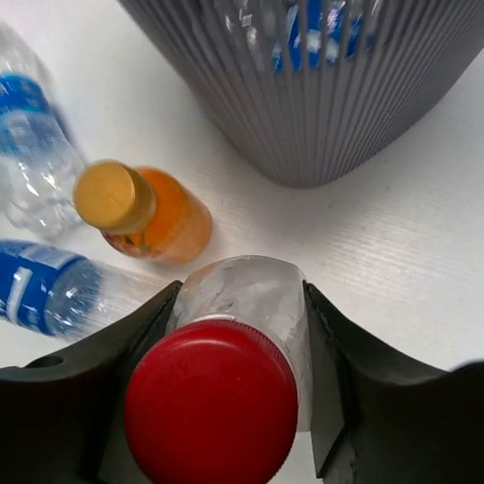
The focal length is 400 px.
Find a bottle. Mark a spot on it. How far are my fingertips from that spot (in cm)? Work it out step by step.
Where the fingertips would meet: pixel (243, 292), depth ≈ 14.9 cm
Bottle: pixel (146, 216), depth ≈ 23.4 cm
Forward = object depth − fingertip depth = 23.4 − 14.9 = 8.5 cm
Right of the fingertips ≈ -6.1 cm
Down from the fingertips ≈ -3.5 cm
Distance = √(forward² + right² + down²) = √(8.5² + (-6.1)² + (-3.5)²) = 11.0 cm
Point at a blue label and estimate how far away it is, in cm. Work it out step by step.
Position in the image: (14, 274)
Edges: (4, 318), (37, 244)
Span in pixels = √((37 − 4)² + (318 − 244)²) = 81 px
Physical span ≈ 5.9 cm
Depth = focal length × physical span ÷ span in pixels = 400 × 5.9 ÷ 81 = 29.1 cm
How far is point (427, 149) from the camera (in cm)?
31.4
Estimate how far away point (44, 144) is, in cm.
32.3
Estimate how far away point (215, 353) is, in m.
0.071
